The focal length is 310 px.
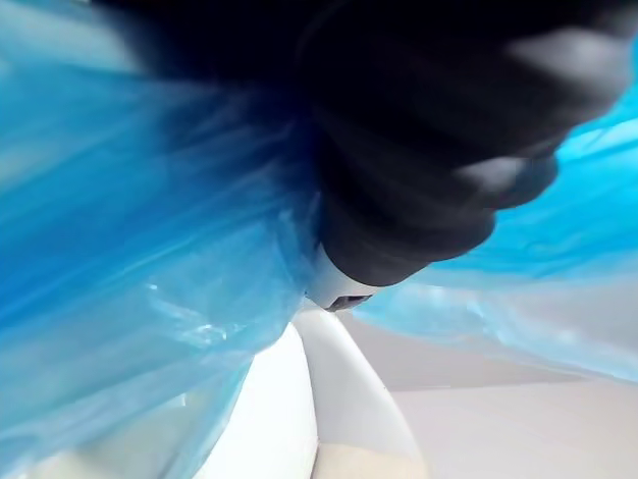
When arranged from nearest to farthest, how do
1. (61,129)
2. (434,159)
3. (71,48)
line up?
(434,159) → (71,48) → (61,129)

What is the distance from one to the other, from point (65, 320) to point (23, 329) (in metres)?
0.013

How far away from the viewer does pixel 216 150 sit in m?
0.096

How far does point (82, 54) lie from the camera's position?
0.086 metres

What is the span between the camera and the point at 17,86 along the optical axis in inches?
4.37

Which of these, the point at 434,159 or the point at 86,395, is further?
the point at 86,395

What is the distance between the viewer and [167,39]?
7.1cm

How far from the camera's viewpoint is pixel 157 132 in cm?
9.4

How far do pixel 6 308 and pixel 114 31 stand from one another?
0.103 meters

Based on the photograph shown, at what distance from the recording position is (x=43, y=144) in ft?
0.360

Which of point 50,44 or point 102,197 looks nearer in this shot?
point 50,44

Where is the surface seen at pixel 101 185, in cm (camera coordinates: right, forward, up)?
(-7.6, 11.0, 1.9)

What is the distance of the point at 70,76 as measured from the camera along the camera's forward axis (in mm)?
95

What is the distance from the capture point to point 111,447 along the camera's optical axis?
13.1cm

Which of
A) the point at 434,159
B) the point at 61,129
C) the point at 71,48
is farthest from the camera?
the point at 61,129

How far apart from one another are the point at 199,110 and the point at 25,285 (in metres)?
0.094

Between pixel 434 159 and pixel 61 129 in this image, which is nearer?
pixel 434 159

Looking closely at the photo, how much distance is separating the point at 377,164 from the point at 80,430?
0.485ft

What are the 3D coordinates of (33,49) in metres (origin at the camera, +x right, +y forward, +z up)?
(-0.090, 0.100, 0.060)

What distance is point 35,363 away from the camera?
0.362 ft

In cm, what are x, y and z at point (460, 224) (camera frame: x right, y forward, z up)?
(2.8, 6.0, 0.3)

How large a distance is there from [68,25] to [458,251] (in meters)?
0.111

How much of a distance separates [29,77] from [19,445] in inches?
4.90
